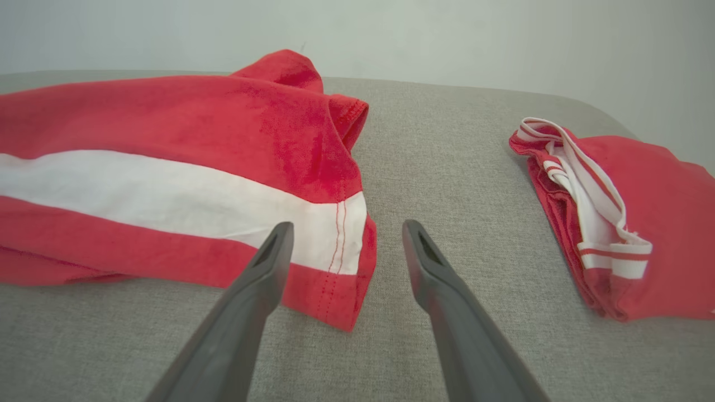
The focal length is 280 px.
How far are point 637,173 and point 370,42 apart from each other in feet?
1.547

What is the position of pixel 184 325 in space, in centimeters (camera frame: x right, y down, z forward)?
(-9.6, 5.8, 14.9)

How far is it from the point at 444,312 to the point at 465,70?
0.593 m

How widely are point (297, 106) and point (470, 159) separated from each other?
6.30 inches

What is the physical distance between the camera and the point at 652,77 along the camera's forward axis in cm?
51.3

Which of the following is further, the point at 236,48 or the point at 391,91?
the point at 236,48

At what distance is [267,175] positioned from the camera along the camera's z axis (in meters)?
0.152

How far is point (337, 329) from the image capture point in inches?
5.95

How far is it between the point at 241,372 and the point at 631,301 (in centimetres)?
18.5

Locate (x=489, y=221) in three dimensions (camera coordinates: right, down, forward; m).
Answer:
(0.096, 0.000, 0.199)

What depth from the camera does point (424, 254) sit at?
0.092 meters

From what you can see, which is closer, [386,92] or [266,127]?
[266,127]

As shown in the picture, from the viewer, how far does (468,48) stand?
1.662 feet

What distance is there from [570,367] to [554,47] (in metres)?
0.591

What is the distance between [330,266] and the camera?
146 mm

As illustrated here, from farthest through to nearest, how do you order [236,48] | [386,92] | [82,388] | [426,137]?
[236,48] → [386,92] → [426,137] → [82,388]

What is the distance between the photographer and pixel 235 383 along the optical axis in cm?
6.2

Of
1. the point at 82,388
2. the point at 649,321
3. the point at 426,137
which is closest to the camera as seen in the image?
the point at 82,388

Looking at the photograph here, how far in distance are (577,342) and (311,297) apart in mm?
152

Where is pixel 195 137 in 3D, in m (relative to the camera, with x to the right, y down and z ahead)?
(-0.091, -0.048, 0.153)

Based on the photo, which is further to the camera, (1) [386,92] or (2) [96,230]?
(1) [386,92]

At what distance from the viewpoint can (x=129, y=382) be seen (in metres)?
0.133

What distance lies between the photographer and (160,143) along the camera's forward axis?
0.148 metres
